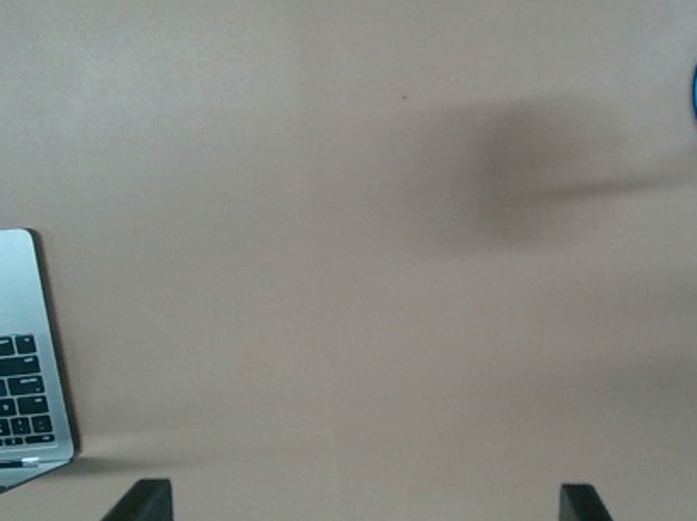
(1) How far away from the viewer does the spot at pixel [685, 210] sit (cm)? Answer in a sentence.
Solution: The depth is 53.4 centimeters.
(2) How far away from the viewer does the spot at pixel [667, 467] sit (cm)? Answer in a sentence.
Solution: The depth is 57.2 centimeters.
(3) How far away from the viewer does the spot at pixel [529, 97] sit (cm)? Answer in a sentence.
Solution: The depth is 53.2 centimeters.
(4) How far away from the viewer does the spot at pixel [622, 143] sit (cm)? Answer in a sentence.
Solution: The depth is 53.1 centimeters.
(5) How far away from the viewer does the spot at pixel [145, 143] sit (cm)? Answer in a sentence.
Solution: The depth is 57.0 centimeters.
